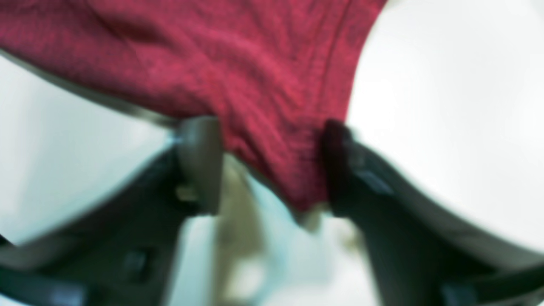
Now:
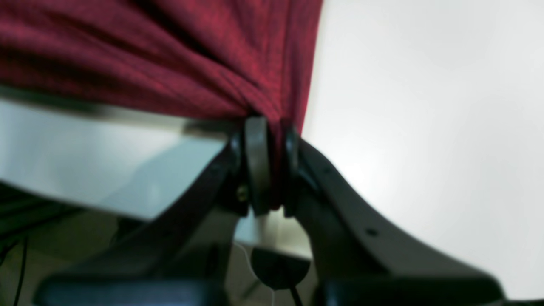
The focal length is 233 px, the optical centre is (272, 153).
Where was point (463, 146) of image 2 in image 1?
out of view
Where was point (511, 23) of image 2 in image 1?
out of view
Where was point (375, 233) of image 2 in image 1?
on the gripper
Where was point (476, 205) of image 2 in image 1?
out of view
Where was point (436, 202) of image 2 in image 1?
out of view
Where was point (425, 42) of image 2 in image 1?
out of view
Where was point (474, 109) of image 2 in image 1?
out of view
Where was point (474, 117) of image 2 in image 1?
out of view
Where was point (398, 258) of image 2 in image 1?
on the gripper
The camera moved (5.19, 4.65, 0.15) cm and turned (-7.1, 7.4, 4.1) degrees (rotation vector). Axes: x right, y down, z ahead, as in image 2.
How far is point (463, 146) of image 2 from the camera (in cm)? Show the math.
Same point in image 1: out of view, so can't triangulate
Depth by eye ≈ 13.9 cm
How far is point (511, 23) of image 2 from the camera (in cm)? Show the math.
Same point in image 1: out of view, so can't triangulate
Depth by eye ≈ 14.4 cm
